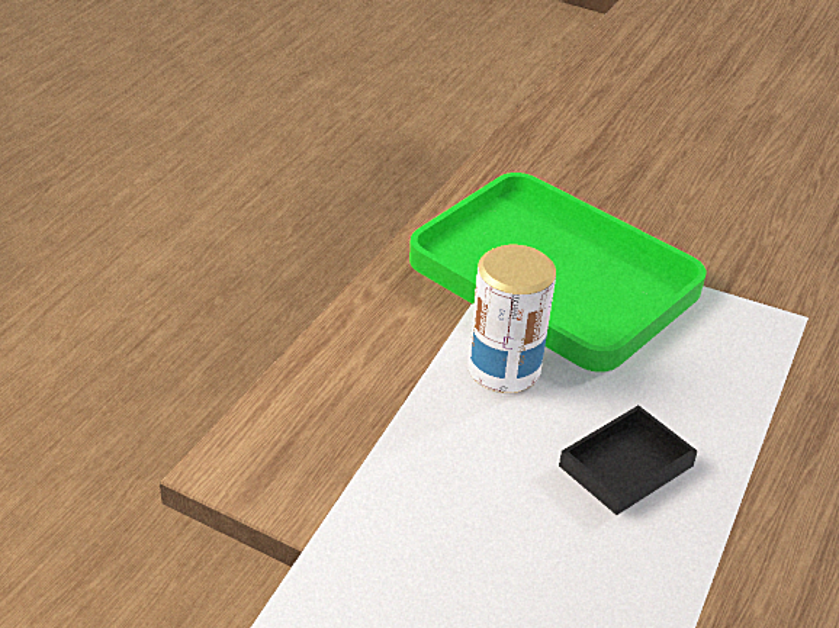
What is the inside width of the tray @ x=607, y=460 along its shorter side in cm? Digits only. 6.0
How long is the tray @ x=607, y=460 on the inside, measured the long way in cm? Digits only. 8.5
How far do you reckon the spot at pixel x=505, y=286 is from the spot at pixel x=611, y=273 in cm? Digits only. 23.8
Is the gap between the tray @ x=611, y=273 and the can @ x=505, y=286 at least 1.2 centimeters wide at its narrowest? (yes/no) Yes.
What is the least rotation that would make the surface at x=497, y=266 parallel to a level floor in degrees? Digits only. 0
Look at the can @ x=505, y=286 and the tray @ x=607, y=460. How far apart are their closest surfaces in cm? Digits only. 8.2
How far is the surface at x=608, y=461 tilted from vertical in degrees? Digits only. 90
